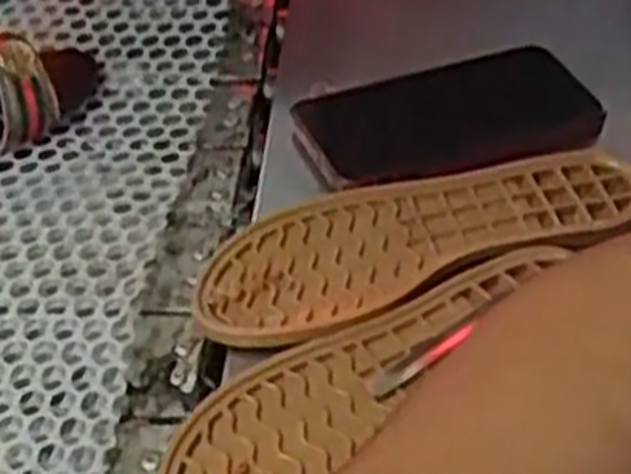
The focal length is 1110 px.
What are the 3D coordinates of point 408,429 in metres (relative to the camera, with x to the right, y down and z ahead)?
(0.029, 0.060, 0.346)

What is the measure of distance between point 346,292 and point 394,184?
3.07 inches

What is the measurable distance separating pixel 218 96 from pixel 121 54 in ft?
0.285

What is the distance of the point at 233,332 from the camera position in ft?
1.661

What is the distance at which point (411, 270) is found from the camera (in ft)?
1.756

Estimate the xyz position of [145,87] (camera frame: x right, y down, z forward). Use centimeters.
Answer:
(-10.7, -9.4, 70.9)

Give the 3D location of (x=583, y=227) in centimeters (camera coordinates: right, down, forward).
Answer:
(13.3, -0.5, 54.6)

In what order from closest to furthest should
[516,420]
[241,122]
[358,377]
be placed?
[516,420] → [358,377] → [241,122]

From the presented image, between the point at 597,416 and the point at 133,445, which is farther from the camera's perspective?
the point at 133,445

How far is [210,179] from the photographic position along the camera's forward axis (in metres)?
0.638

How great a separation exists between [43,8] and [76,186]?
203mm

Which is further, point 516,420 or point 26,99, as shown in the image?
point 26,99

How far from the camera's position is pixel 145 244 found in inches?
22.55

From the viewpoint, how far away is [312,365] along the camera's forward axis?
493 mm

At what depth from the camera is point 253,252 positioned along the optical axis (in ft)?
1.809

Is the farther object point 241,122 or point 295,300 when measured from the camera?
point 241,122

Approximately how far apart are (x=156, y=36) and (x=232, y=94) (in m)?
0.092

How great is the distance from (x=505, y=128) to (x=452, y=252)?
125mm

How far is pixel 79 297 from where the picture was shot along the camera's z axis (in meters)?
0.548

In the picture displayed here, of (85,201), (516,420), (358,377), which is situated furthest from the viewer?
(85,201)

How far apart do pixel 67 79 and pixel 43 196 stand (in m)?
0.111

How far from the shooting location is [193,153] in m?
0.651

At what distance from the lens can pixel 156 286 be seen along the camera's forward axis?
0.578 m
